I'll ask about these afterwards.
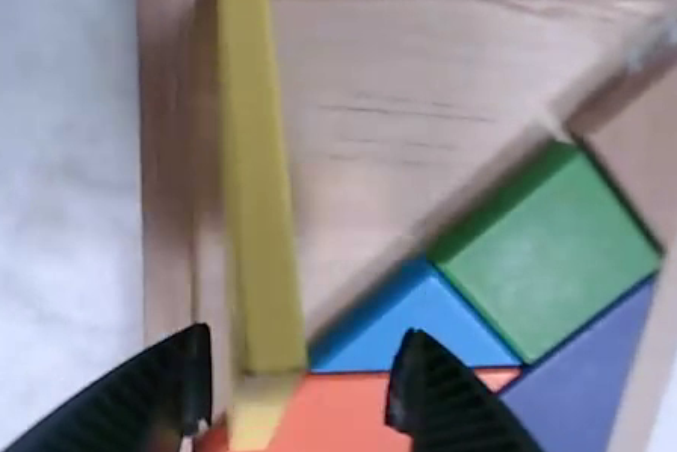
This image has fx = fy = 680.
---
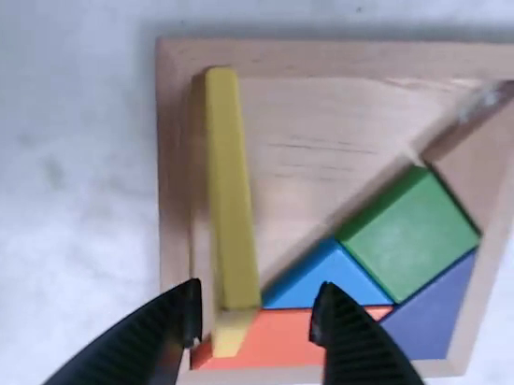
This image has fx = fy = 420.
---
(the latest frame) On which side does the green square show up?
Right
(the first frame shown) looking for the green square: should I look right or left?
Right
